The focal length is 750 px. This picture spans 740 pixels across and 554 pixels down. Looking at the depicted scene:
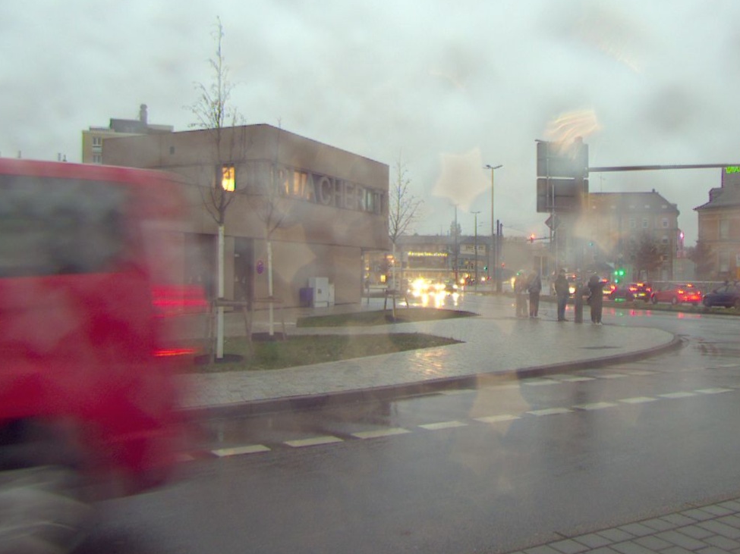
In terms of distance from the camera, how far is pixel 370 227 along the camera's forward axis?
40889 millimetres

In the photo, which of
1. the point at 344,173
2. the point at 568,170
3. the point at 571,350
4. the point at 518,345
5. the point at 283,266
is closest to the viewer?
the point at 571,350

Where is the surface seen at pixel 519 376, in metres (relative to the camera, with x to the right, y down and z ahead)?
(2.09, 1.33, 10.44)

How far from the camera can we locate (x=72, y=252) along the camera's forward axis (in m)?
3.66

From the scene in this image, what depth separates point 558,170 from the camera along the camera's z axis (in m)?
26.0

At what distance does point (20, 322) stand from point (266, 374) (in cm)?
694

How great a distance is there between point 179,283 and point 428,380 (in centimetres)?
650

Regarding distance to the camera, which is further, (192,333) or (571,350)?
(571,350)

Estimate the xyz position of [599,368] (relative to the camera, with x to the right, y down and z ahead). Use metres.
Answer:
(3.41, 1.31, 11.13)

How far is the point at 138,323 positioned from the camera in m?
3.82

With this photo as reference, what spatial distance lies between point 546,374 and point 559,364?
1.37 meters

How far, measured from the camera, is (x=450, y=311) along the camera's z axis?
27.2 m

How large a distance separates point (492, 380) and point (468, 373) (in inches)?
17.7

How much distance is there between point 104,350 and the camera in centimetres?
367

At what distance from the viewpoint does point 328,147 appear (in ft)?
120

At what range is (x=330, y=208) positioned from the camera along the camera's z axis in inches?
1449

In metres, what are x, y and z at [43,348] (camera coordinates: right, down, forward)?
(-1.53, 0.33, 3.54)

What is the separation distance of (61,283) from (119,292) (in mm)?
275

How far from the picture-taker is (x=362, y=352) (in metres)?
13.5

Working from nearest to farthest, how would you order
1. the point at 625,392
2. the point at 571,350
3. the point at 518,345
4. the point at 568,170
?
the point at 625,392 → the point at 571,350 → the point at 518,345 → the point at 568,170

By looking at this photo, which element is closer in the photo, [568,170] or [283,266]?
[568,170]

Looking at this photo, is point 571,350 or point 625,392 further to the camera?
point 571,350

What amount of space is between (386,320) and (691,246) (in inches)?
1785
